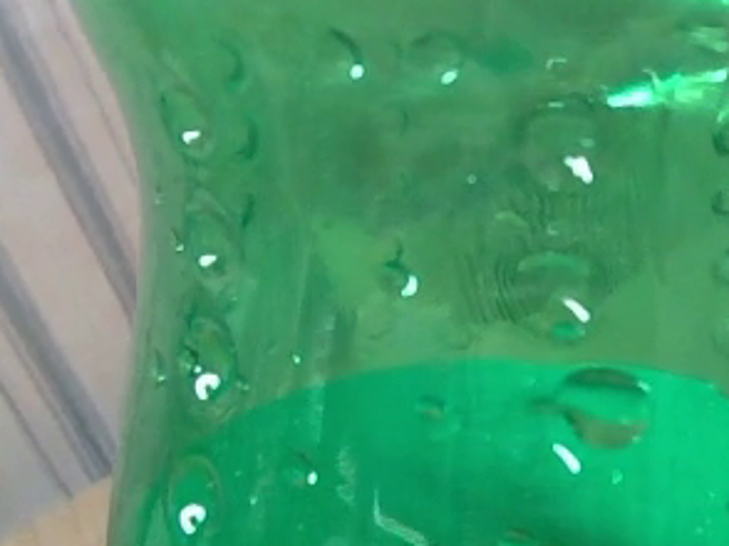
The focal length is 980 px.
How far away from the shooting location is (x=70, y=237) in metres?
0.71

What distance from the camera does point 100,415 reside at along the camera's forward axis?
769 mm

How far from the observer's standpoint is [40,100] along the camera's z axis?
0.66 meters

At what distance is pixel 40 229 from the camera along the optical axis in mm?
697

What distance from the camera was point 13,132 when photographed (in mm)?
664

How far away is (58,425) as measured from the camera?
759mm

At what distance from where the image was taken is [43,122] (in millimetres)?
669

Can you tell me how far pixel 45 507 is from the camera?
0.78 m

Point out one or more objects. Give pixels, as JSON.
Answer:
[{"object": "bottle", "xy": [583, 256]}]
